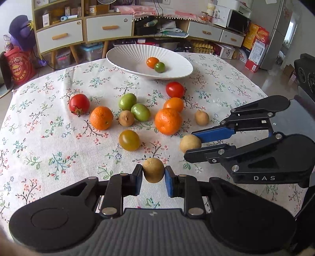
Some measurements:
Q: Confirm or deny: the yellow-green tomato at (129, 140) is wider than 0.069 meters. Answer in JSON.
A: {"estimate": false}
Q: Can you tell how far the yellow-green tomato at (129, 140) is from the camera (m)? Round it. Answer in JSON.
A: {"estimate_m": 0.19}
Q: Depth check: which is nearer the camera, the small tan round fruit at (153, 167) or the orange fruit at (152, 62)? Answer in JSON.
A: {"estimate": "small tan round fruit"}
